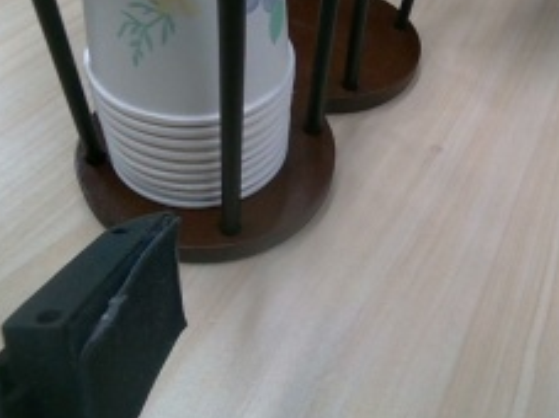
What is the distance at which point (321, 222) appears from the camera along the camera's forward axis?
0.221 m

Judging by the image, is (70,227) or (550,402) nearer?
(550,402)

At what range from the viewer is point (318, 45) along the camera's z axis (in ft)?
0.663

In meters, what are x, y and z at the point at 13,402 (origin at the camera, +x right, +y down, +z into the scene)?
(-0.031, 0.023, 0.066)

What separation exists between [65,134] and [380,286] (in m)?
0.154

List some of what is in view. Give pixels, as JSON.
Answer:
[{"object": "dark two-ring rod holder", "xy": [350, 47]}]

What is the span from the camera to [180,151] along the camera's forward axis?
0.606 feet

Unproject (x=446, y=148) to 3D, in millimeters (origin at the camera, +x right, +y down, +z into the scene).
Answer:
(81, -29, 251)

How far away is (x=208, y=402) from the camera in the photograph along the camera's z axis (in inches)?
6.86

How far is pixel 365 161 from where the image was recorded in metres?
0.244

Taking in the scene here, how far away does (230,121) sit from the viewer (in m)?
0.152

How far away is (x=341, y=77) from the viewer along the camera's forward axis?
0.263 m

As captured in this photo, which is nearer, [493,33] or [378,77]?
[378,77]

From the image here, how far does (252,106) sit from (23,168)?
0.112m

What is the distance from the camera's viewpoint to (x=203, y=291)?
19.9cm

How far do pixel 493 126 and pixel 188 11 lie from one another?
0.177 m

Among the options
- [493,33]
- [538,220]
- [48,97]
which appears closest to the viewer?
[538,220]

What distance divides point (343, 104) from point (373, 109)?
1.8cm
